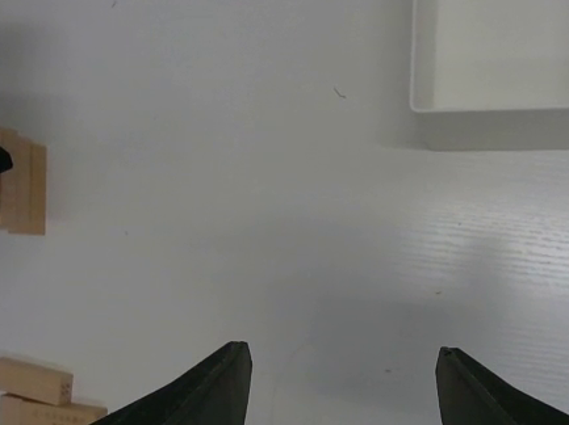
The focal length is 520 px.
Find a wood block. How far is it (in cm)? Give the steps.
Position in the image: (16, 377)
Endpoints: (26, 398), (34, 365)
Size in the image = √((34 - 26)² + (398 - 365)²) = 34 px
Physical size ≈ 3.0 cm
Depth = focal length · physical size / size in the image = 520 · 3.0 / 34 = 45.9 cm
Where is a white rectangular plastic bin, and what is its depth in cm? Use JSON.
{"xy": [539, 55], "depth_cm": 33.3}
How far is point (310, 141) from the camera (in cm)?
37.5
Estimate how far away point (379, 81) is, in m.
0.360
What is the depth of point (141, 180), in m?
0.411
